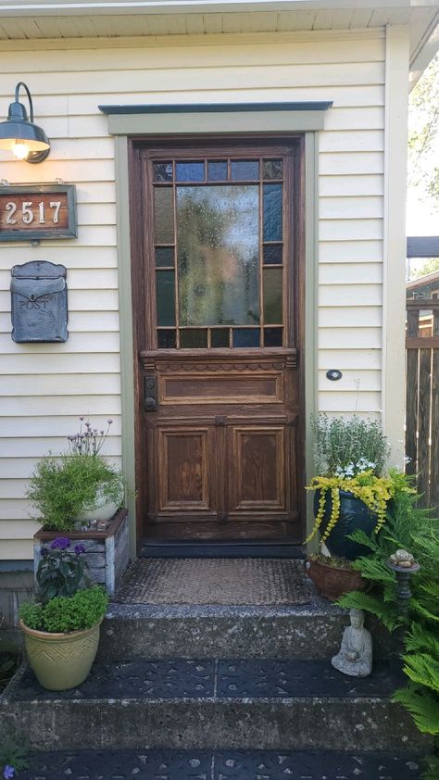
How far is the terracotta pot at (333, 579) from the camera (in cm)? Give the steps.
Edge pixels: (306, 567), (367, 584)
True size: about 31.9 cm
Apparent size = sqrt((367 - 306)^2 + (584 - 567)^2) = 63 px
Focal length: about 550 px
Depth = focal length * true size / apparent size = 550 * 31.9 / 63 = 278.5 cm
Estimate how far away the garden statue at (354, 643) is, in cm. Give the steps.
Edge pixels: (362, 611), (339, 671)
True size: about 30.4 cm
Apparent size = sqrt((362 - 339)^2 + (671 - 611)^2) = 64 px
Depth = focal length * true size / apparent size = 550 * 30.4 / 64 = 261.2 cm
